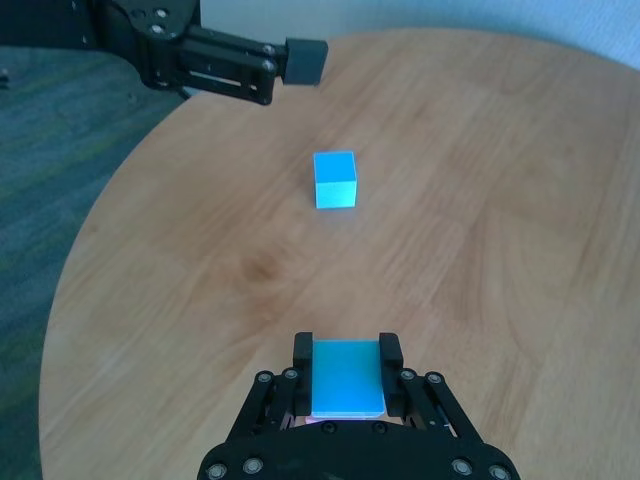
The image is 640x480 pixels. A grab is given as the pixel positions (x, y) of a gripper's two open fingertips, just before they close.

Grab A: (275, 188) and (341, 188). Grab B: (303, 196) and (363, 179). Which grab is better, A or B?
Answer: B

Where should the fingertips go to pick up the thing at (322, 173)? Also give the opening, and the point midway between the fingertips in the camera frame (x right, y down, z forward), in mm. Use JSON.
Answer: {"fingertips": [[301, 189], [367, 186]], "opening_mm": 52, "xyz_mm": [11, -42, 309]}

